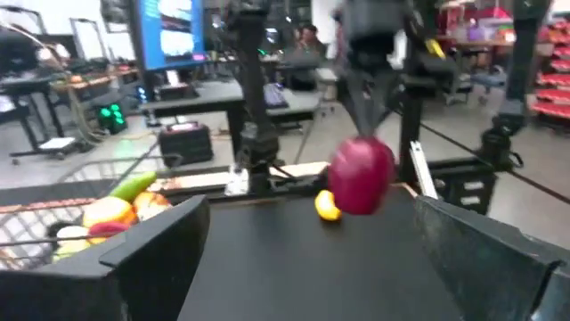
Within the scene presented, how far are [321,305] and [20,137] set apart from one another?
563.3cm

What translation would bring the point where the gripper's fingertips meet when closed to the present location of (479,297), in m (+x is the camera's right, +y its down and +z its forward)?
(0.042, 0.017, -0.032)

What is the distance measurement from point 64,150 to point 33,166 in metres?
0.371

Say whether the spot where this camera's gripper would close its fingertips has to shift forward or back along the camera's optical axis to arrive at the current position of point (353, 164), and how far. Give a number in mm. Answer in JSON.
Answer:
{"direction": "forward", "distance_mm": 185}

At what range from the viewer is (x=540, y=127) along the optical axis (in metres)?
3.308

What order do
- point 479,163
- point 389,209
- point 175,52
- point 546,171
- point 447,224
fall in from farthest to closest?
point 546,171 → point 175,52 → point 479,163 → point 389,209 → point 447,224

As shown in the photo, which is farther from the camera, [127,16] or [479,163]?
[127,16]

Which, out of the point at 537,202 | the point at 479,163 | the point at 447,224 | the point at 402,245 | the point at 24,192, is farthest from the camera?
the point at 24,192

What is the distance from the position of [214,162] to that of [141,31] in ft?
7.037

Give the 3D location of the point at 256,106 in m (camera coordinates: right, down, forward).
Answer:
(-0.065, -0.119, 0.606)

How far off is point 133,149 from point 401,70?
4.068 meters

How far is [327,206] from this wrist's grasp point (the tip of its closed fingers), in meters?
0.473

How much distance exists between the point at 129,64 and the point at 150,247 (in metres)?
5.809

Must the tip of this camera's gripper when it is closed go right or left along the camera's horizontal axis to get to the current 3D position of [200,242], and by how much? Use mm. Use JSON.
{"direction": "left", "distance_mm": 40}

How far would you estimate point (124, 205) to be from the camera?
568 millimetres

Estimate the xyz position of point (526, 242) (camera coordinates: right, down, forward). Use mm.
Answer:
(57, 19, 67)

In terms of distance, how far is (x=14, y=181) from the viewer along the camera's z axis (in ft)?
9.970

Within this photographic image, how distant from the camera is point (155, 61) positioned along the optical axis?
1.149 m

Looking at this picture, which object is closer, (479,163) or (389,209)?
(389,209)

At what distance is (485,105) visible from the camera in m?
4.289

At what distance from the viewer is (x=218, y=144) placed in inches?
142.32

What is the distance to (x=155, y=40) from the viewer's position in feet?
3.726

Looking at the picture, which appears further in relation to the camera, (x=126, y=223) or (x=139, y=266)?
(x=126, y=223)

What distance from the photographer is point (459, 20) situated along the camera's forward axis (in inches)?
163.73

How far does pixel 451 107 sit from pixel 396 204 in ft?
15.016

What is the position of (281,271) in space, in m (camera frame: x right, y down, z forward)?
(-0.009, 0.174, 0.465)

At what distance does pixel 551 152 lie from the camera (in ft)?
8.789
